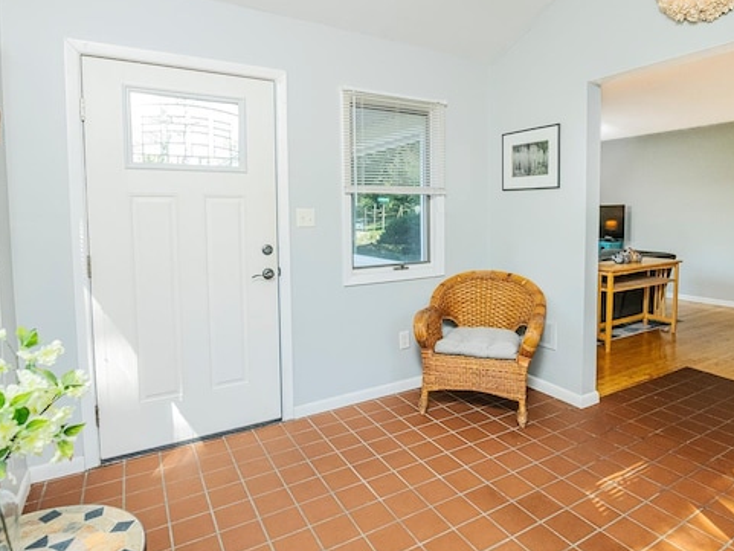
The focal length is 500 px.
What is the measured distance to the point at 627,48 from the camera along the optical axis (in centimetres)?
266

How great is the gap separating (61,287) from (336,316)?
1437 millimetres

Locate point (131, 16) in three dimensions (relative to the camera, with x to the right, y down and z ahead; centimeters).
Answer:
(-112, -125, 250)

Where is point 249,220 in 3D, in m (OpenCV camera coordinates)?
(-0.65, -0.31, 2.86)

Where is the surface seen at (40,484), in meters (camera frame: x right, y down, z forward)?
(-1.49, 0.96, 2.46)

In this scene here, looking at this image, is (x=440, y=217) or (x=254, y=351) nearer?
(x=254, y=351)

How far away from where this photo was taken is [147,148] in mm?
2617

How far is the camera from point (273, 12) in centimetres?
281

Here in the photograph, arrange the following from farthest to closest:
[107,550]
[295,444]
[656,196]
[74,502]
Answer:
[656,196], [295,444], [74,502], [107,550]

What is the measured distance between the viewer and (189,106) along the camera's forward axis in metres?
2.69

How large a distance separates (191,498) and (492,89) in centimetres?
317

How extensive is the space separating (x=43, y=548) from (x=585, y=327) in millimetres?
2846

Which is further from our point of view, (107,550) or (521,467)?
(521,467)

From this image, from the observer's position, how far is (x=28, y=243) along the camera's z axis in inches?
95.2

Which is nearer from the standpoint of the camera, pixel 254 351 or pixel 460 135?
pixel 254 351

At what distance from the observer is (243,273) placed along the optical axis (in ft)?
9.44

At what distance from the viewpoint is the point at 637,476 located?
2264mm

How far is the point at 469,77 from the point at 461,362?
2.03 meters

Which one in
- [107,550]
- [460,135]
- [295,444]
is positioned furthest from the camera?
[460,135]

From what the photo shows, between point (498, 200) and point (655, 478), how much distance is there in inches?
81.1

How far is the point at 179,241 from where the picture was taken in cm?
271

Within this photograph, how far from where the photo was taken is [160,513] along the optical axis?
2.19 metres

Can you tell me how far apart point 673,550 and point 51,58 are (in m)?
3.29
